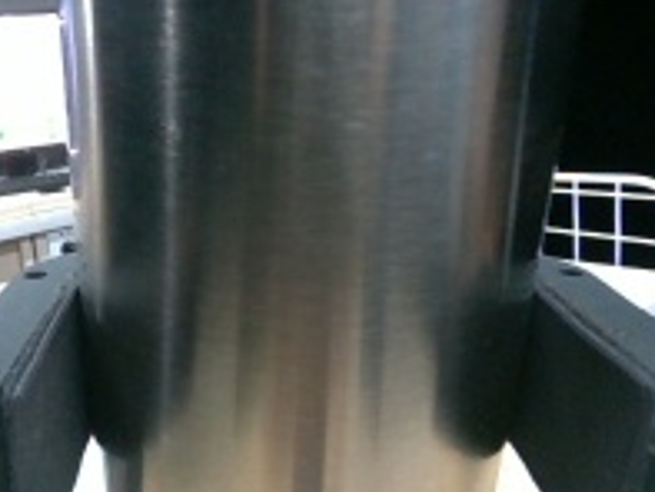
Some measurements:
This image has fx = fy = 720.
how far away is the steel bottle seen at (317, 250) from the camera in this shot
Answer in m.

0.067 m

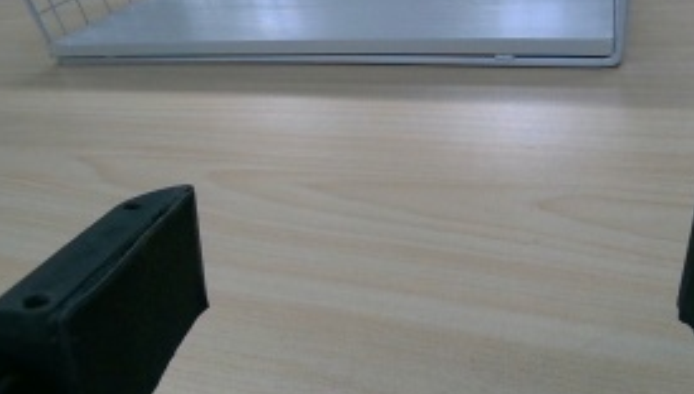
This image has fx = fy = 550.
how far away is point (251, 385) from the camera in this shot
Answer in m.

0.169 m

